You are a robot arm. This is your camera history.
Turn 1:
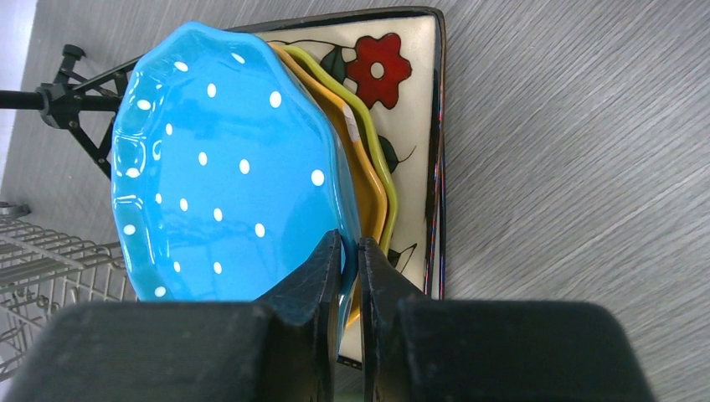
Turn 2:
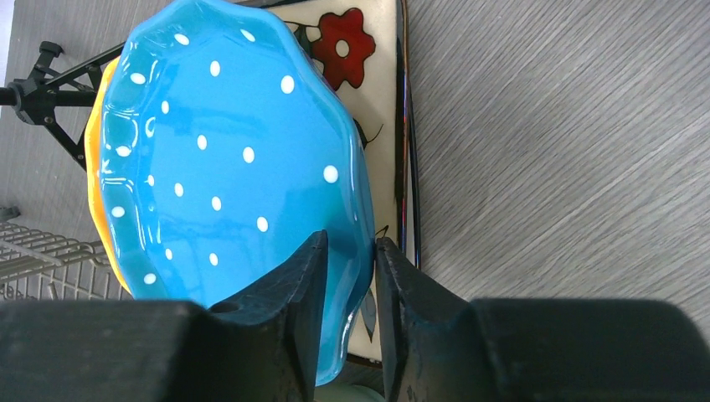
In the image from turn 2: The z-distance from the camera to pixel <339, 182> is 6 inches.
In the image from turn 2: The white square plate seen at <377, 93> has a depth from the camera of 7 inches.
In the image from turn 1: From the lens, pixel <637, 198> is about 7 inches away.
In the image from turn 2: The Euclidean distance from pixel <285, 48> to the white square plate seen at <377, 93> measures 2 inches.
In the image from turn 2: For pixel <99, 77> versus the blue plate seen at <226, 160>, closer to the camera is the blue plate seen at <226, 160>.
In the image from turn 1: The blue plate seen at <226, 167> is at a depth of 8 inches.
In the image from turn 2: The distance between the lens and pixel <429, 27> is 8 inches.
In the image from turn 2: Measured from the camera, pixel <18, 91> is 11 inches away.
